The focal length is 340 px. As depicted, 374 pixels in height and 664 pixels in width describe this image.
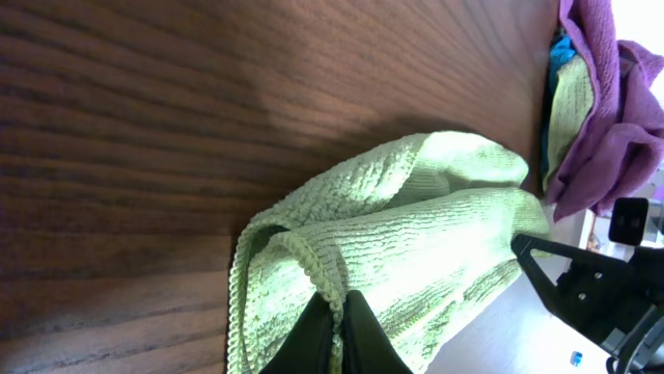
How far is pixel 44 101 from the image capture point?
0.230 feet

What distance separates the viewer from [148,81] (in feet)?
0.275

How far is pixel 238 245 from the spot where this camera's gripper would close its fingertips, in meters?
0.037

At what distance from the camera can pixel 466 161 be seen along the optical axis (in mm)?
223

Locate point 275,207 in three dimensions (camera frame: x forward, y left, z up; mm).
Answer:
(116, 20, -7)

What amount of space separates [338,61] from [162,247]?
9.1 centimetres

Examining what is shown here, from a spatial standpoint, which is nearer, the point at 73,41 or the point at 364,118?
the point at 73,41

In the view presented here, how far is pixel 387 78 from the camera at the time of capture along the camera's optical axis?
156mm

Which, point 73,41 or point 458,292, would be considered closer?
point 73,41

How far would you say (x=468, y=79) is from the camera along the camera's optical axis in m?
0.220

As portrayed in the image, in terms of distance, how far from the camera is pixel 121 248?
0.086 meters

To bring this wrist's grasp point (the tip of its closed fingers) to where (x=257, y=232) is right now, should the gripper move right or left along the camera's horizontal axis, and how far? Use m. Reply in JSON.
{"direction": "left", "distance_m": 0.025}

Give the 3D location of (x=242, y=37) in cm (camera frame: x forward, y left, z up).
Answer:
(10.0, 2.8, 4.5)

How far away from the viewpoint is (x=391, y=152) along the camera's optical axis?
14.7cm

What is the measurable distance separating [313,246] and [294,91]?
54mm

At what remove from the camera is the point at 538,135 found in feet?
1.273

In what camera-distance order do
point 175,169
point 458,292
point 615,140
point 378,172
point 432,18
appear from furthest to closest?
point 615,140 > point 458,292 > point 432,18 > point 378,172 > point 175,169

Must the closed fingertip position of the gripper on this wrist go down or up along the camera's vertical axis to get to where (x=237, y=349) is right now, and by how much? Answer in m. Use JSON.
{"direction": "down", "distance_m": 0.022}

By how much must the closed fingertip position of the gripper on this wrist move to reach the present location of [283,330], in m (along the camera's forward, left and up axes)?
(0.024, 0.017, -0.017)

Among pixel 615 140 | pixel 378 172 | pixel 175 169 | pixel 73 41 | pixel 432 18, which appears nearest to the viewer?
pixel 73 41

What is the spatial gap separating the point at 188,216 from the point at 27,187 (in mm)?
36

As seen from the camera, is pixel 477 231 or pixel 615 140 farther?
pixel 615 140

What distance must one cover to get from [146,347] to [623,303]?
320 mm

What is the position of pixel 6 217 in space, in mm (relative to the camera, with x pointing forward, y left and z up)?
(69, 68, -6)

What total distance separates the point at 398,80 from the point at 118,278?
0.138 m

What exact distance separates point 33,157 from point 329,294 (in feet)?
0.236

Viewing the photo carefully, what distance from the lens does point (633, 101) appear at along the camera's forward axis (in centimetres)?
35.1
